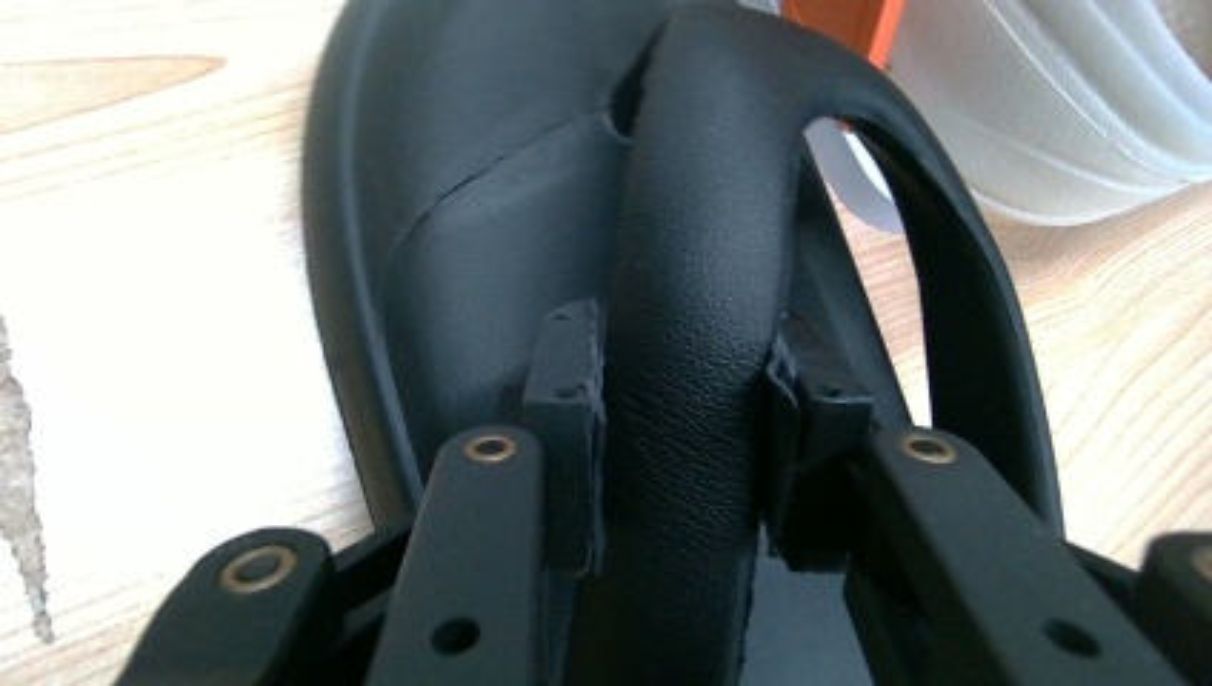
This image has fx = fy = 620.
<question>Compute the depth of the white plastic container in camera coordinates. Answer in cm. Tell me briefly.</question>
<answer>I'd estimate 14.4 cm.</answer>
